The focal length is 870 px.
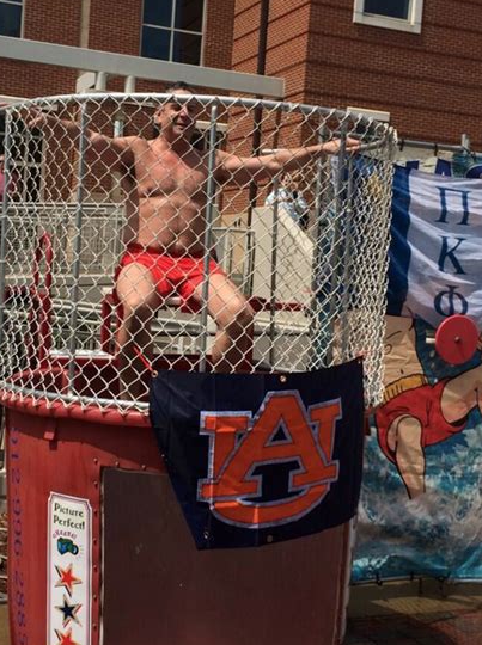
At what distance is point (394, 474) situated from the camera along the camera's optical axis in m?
5.43

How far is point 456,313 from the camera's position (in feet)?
17.3

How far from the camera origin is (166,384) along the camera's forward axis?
3308 millimetres

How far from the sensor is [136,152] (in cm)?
372

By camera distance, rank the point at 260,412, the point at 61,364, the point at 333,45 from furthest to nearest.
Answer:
1. the point at 333,45
2. the point at 61,364
3. the point at 260,412

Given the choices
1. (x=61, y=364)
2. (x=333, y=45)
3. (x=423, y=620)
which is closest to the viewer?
(x=61, y=364)

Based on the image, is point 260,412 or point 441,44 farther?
point 441,44

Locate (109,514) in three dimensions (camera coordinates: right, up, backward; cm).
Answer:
(-52, -76, -349)

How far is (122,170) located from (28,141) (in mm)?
503

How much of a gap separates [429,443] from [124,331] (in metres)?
2.60

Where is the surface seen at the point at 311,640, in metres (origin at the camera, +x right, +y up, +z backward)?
(0.31, -1.38, -3.80)

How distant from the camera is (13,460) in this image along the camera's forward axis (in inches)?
151

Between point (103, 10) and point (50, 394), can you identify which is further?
point (103, 10)

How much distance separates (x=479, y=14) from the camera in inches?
692

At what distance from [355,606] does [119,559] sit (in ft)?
7.19

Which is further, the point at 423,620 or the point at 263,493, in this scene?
the point at 423,620

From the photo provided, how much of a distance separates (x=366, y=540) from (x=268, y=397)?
2.39 meters

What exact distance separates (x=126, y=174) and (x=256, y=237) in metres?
1.26

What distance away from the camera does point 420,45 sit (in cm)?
1726

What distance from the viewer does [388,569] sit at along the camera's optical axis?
5.46m

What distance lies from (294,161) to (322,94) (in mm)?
13301

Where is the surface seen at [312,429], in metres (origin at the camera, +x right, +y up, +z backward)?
(0.29, -0.43, -3.50)

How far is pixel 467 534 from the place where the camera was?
18.3ft
